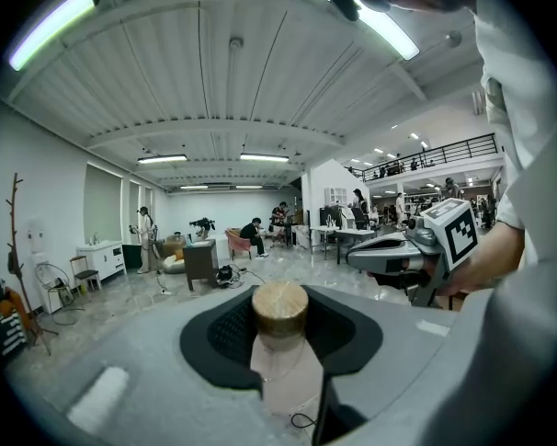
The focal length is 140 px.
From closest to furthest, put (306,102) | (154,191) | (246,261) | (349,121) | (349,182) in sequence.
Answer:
(306,102), (349,121), (246,261), (154,191), (349,182)

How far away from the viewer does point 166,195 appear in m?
4.987

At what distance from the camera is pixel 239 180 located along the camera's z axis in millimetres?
5437

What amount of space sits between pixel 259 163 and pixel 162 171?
3365mm

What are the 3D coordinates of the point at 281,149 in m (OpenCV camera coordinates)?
(0.088, -1.912, 3.350)

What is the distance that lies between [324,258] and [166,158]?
4455 mm

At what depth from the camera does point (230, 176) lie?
527.7cm

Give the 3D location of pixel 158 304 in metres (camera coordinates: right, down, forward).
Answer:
(-1.734, 1.204, 1.469)

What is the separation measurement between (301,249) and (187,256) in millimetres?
3407

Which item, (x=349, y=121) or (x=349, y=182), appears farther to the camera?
(x=349, y=182)

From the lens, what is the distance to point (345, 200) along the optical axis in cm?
555.0

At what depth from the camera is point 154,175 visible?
386.1cm

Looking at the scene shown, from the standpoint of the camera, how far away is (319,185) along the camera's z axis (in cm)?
497.5

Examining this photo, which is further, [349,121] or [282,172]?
[282,172]

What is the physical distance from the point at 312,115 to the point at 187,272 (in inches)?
134.96

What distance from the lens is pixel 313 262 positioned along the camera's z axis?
3.309 metres

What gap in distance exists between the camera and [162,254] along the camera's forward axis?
3.776 metres

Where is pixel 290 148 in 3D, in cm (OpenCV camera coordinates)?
(32.4, -192.0, 331.2)

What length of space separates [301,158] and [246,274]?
3594 millimetres

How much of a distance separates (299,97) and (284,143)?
1454 mm

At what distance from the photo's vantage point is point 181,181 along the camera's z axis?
473.6 cm

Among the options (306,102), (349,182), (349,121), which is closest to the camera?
(306,102)
